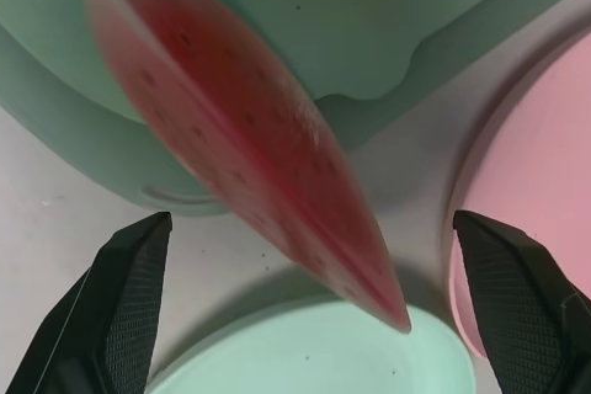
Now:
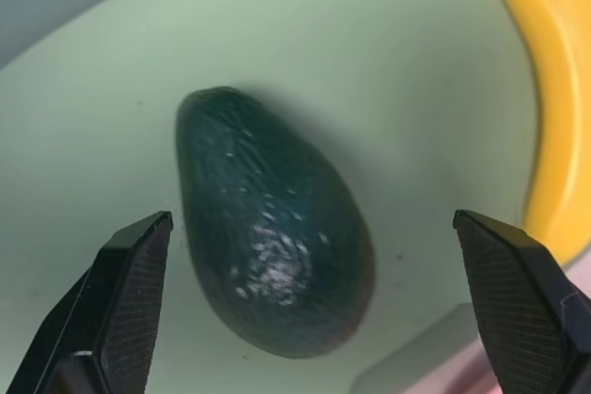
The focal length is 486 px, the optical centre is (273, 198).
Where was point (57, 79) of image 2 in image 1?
out of view
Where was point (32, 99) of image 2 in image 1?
out of view
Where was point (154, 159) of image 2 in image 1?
out of view
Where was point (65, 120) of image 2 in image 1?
out of view
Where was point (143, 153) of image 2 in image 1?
out of view
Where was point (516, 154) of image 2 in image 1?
out of view
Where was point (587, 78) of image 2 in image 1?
out of view
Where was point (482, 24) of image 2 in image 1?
out of view
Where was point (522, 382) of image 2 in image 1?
on the gripper
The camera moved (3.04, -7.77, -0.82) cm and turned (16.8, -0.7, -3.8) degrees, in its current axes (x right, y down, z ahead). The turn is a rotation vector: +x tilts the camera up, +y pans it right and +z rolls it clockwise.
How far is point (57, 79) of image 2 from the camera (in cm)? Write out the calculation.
Match in image 1: out of view, so can't triangulate
Estimated depth: about 16.0 cm
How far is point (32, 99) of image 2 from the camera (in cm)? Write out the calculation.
Match in image 1: out of view, so can't triangulate
Estimated depth: about 15.9 cm
